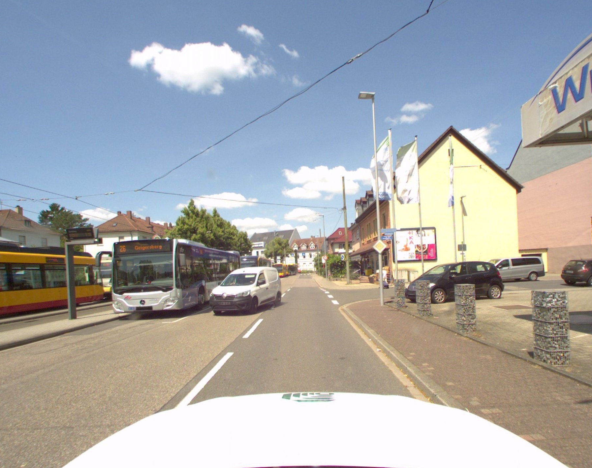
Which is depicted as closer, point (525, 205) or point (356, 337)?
point (356, 337)

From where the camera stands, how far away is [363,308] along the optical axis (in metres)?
11.7

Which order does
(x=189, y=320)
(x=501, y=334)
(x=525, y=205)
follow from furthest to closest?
1. (x=525, y=205)
2. (x=189, y=320)
3. (x=501, y=334)

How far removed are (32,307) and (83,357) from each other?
501 inches

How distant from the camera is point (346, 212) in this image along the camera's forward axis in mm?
30663

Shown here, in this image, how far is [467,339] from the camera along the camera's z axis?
5909 millimetres

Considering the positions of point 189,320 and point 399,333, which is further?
point 189,320

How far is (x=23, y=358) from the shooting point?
6.23 metres

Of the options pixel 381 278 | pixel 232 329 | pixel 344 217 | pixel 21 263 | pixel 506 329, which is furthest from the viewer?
pixel 344 217

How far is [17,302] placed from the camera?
48.0ft

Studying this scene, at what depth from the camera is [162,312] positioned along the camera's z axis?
1352 cm

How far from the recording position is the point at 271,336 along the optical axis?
290 inches

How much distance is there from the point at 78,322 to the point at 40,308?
7496 millimetres

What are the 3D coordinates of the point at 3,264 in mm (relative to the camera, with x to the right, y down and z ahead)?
(-14981, 1602, 16698)

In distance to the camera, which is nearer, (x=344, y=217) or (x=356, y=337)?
(x=356, y=337)

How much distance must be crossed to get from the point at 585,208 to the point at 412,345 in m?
33.3

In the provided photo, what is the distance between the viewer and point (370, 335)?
713cm

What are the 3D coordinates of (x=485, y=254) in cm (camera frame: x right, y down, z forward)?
(1638, 182, 2723)

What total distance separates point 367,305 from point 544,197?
31632mm

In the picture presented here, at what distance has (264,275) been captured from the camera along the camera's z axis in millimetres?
14226

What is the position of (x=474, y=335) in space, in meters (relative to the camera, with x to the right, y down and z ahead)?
(3.45, 1.93, 5.90)

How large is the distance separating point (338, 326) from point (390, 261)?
20.4m

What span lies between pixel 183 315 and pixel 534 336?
11.3 m
